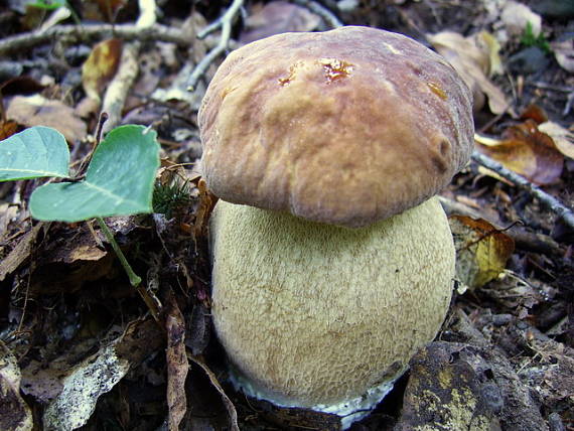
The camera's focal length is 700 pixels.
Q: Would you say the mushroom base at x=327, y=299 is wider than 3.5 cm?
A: Yes
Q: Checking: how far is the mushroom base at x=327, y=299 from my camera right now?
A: 20.2 cm
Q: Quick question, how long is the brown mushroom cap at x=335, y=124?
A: 7.0 cm
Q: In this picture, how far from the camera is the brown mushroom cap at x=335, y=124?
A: 17.8 cm
